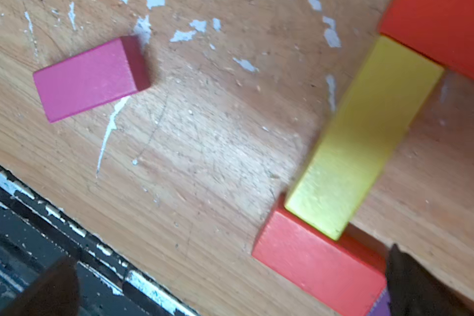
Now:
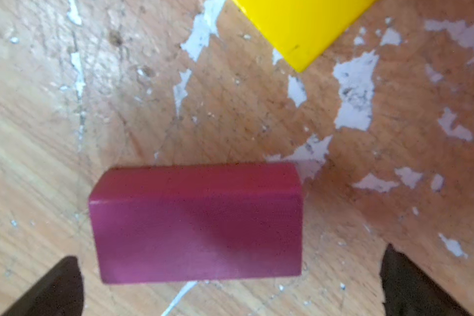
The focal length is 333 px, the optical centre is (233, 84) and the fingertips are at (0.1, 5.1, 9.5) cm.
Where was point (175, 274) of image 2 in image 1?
[76, 105]
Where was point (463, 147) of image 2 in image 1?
out of view
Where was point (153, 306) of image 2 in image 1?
[93, 153]
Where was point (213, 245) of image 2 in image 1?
[89, 82]
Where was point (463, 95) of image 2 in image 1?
out of view
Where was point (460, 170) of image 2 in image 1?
[226, 11]
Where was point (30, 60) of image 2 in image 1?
[10, 22]
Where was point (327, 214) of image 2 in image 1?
[164, 64]
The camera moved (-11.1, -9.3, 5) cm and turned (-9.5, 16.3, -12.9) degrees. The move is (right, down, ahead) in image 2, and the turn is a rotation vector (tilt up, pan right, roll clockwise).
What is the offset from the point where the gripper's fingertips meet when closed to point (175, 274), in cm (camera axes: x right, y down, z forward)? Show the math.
In image 1: (76, 105)
Lens distortion: small
Without the rotation = (76, 105) rotated by (9.5, -16.3, 12.9) degrees = (-59, -8)
Disparity in y = -8 − 274 = -282 px
Pixels from centre = -8 − 84 = -92 px
Depth = (focal length × move down − pixels from centre × move ahead) / disparity = (333 × (-9.3) − (-92) × 5) / (-282) = (-3096.9 − (-460)) / (-282) = -2636.9 / (-282) = 9.4 cm
Right of the camera ≈ -1.6 cm
Down from the camera ≈ 5.0 cm
From the fingertips = (right, down, depth) − fingertips = (-1.6, 5.0, 9.4) − (0.1, 5.1, 9.5) = (-1.7, -0.1, -0.1) cm
Between the fingers? yes
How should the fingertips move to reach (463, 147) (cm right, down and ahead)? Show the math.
In image 1: out of view, so can't triangulate
Estimated depth ≈ 10.4 cm
Right of the camera ≈ 7.2 cm
Down from the camera ≈ 1.8 cm
From the fingertips = (right, down, depth) − fingertips = (7.2, 1.8, 10.4) − (0.1, 5.1, 9.5) = (7.1, -3.3, 0.9) cm
Between the fingers? no
